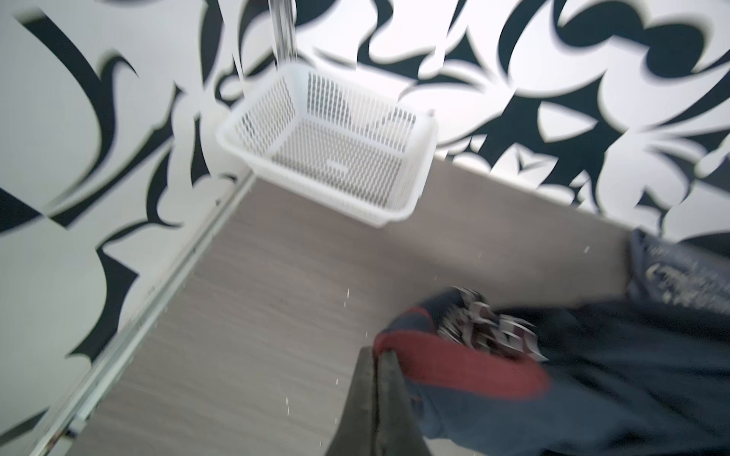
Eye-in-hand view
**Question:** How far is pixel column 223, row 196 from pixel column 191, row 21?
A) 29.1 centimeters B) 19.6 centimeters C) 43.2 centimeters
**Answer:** A)

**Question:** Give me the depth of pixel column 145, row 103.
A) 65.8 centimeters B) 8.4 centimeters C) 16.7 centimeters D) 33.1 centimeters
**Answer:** D)

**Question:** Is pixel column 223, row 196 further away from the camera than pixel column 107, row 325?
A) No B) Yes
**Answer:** B)

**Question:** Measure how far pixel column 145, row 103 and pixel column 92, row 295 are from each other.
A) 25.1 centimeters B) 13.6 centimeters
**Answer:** A)

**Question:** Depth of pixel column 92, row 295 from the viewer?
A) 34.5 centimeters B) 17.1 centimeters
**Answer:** A)

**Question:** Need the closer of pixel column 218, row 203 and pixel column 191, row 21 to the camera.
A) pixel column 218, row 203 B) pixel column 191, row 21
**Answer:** B)

